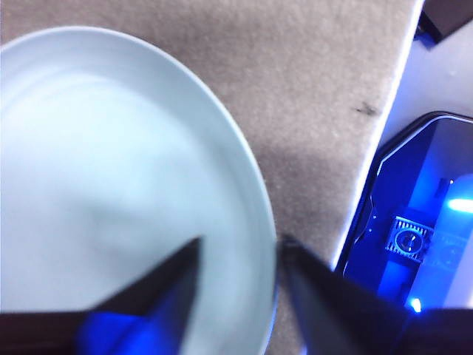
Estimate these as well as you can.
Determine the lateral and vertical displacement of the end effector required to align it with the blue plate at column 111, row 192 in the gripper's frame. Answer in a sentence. Move the gripper 6.4 cm to the left and 0.7 cm up.
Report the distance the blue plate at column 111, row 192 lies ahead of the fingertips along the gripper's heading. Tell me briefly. 3.8 cm along the approach axis.
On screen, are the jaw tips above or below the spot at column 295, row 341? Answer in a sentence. The jaw tips appear above the spot at column 295, row 341 in the picture.
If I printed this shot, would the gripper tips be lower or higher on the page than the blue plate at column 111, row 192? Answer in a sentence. The gripper tips are lower in the shot.
